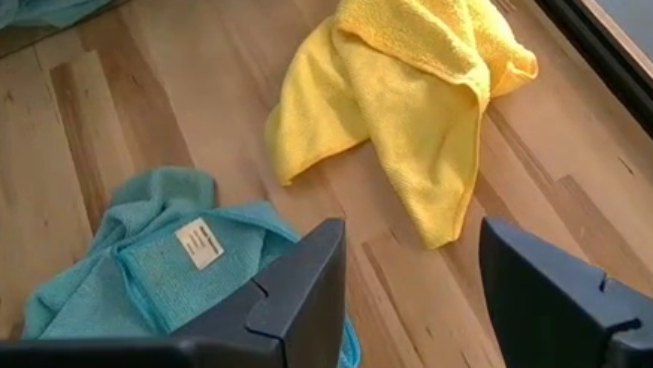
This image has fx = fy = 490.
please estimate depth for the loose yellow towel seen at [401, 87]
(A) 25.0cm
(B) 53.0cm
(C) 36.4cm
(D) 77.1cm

(C)

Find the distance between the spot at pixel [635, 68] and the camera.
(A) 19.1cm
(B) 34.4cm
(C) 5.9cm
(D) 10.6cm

(B)

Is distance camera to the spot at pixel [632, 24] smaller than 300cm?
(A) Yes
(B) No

(A)

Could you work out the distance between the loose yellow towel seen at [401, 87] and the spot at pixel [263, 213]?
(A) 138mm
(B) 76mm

(A)

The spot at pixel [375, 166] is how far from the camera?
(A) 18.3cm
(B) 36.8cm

(B)

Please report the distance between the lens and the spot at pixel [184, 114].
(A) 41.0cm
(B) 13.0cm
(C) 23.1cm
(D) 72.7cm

(A)

